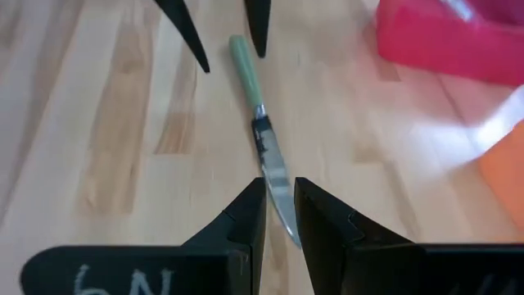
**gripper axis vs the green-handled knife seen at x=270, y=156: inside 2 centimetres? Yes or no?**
no

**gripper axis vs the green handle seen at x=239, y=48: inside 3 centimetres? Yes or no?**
no

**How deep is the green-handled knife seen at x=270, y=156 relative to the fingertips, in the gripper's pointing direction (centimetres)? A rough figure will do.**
12 centimetres in the pointing direction.

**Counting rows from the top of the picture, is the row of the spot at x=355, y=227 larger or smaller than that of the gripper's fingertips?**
The row number is larger for the spot at x=355, y=227.

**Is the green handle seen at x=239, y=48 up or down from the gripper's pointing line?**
Go up.

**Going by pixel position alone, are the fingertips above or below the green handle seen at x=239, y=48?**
The fingertips appear below the green handle seen at x=239, y=48 in the photo.

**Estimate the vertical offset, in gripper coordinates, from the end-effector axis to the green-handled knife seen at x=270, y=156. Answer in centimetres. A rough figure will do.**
It's 3 centimetres down in the gripper's frame.

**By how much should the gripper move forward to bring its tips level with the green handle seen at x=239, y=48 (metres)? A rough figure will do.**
Still 0.21 metres.

